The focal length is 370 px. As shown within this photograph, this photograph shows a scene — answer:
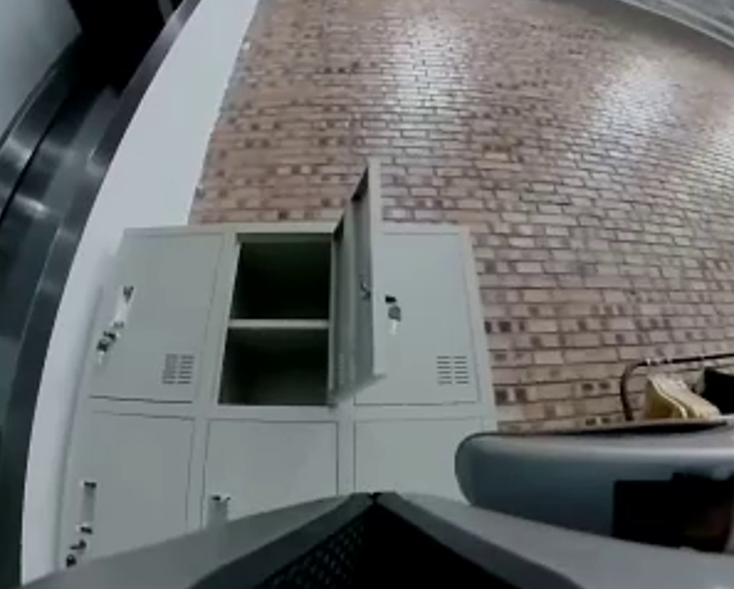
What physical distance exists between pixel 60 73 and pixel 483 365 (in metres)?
1.404

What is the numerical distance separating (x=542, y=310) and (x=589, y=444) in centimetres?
135.4

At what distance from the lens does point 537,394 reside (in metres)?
1.156

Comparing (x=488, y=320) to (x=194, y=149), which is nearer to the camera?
(x=488, y=320)

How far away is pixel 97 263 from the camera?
2.685ft

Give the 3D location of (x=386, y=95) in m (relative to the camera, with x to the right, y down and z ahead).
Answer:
(0.101, -1.031, 1.818)

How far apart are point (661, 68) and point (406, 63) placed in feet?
7.390

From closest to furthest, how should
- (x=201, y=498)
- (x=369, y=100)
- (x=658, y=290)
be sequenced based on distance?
(x=201, y=498), (x=658, y=290), (x=369, y=100)

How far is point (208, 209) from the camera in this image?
1.442 m

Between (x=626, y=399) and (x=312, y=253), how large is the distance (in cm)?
101.4

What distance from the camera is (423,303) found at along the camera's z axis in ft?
2.727

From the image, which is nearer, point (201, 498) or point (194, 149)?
point (201, 498)

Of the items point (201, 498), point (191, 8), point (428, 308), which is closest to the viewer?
point (201, 498)

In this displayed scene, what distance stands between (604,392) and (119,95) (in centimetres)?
180.2

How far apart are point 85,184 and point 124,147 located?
0.235 m

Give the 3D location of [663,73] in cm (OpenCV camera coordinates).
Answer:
(235.6, -181.6, 230.9)

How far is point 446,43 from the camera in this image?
211.0 cm

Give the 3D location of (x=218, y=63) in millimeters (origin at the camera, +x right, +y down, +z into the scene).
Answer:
(-742, -1179, 1669)

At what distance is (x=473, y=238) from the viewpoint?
142.7cm

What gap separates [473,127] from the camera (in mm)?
1735

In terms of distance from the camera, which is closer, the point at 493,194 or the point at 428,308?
the point at 428,308

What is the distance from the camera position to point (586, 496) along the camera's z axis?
7.9cm

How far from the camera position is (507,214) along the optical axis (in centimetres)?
149.4
